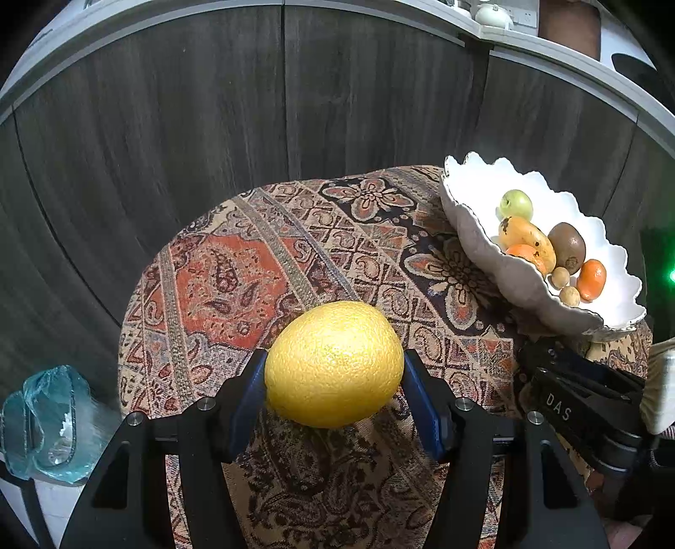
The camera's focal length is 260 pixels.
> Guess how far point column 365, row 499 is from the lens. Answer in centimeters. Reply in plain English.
The range from the camera to point column 365, row 499 is 10.2 cm.
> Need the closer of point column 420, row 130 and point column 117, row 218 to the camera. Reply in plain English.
In the depth comparison of point column 420, row 130 and point column 117, row 218, the closer one is point column 117, row 218.
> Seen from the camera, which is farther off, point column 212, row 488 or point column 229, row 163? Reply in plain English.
For point column 212, row 488 versus point column 229, row 163, the deeper object is point column 229, row 163.
